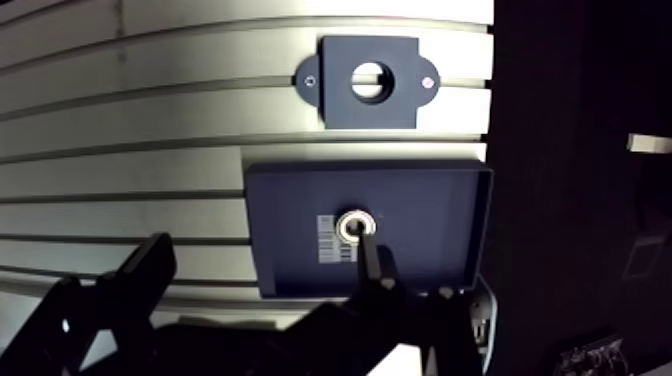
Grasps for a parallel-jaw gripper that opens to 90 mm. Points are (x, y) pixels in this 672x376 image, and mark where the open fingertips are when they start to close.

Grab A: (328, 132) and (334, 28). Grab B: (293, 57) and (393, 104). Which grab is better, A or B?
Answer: A

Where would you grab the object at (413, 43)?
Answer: [[354, 26], [354, 134]]

